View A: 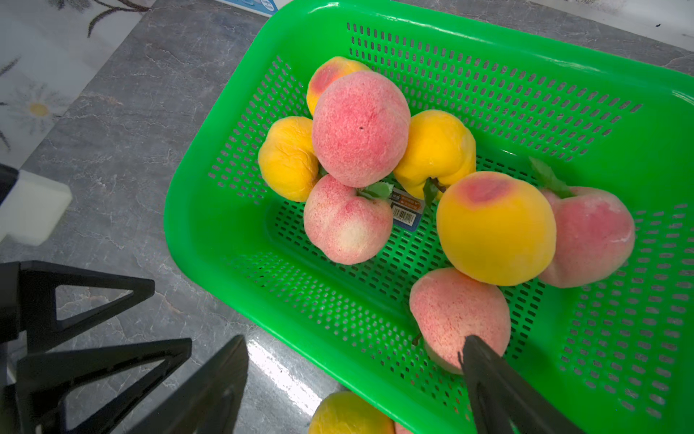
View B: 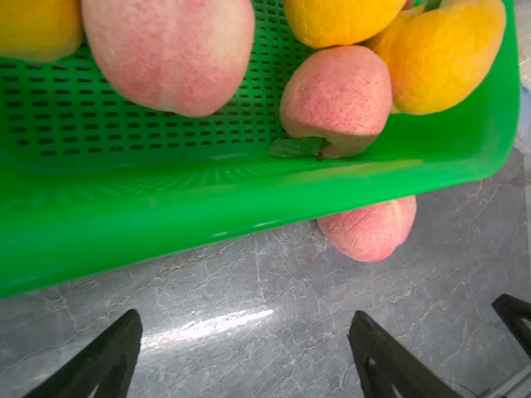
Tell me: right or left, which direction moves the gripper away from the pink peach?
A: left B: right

B

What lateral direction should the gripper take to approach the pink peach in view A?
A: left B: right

B

